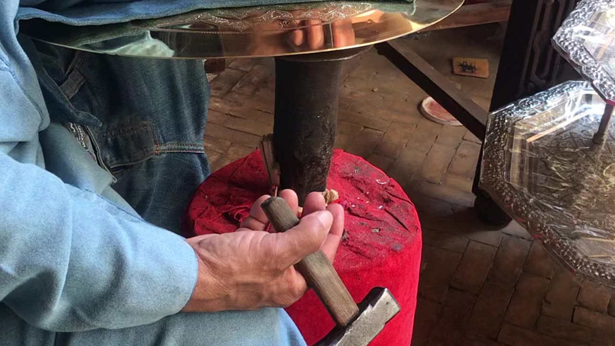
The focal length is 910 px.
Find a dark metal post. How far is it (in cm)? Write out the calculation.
Location: (306, 118)
Edges: (299, 203), (315, 54)
Apparent size = √((315 − 299)² + (203 − 54)²) = 150 px
Actual size ≈ 22.2 cm
Distance = focal length × actual size / apparent size = 910 × 22.2 / 150 = 134.7 cm
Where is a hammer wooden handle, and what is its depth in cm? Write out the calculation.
Location: (315, 267)
Edges: (269, 198), (350, 320)
Apparent size = √((350 − 269)² + (320 − 198)²) = 146 px
Actual size ≈ 18.0 cm
Distance = focal length × actual size / apparent size = 910 × 18.0 / 146 = 112.2 cm
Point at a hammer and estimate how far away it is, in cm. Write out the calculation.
Location: (336, 291)
Edges: (264, 201), (374, 337)
Apparent size = √((374 − 264)² + (337 − 201)²) = 175 px
Actual size ≈ 21.3 cm
Distance = focal length × actual size / apparent size = 910 × 21.3 / 175 = 110.8 cm
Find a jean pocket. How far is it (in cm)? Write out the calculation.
Location: (127, 144)
Edges: (99, 152), (155, 137)
Apparent size = √((155 − 99)² + (152 − 137)²) = 58 px
Actual size ≈ 9.2 cm
Distance = focal length × actual size / apparent size = 910 × 9.2 / 58 = 144.3 cm
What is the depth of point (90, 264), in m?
0.97
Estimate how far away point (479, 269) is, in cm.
189.5
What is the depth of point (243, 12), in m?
1.13
